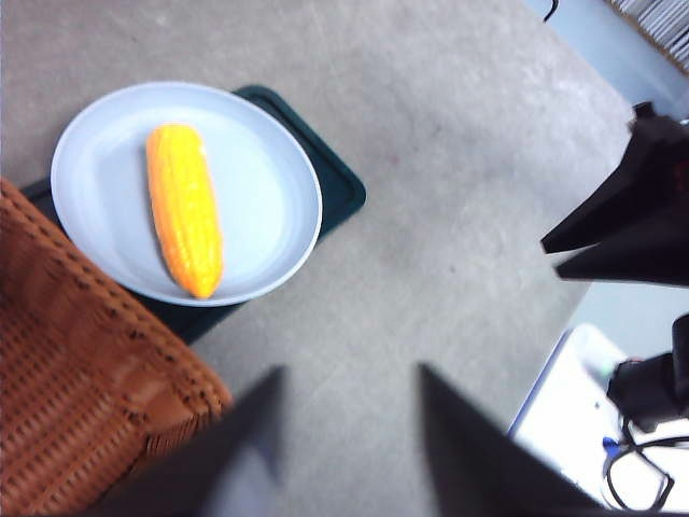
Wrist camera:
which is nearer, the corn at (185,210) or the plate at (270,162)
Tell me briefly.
Looks like the corn.

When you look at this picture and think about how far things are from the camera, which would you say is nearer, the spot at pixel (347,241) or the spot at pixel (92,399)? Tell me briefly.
The spot at pixel (92,399) is nearer the lens.

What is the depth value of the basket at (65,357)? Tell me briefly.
I'd estimate 314 millimeters.

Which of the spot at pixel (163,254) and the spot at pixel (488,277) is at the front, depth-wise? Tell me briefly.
The spot at pixel (163,254) is the nearer one.

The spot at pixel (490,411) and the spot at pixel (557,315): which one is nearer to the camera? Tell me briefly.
That would be the spot at pixel (490,411).

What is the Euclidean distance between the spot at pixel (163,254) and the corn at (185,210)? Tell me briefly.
They're about 38 millimeters apart.

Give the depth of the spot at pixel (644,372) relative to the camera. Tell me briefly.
About 471 millimeters.

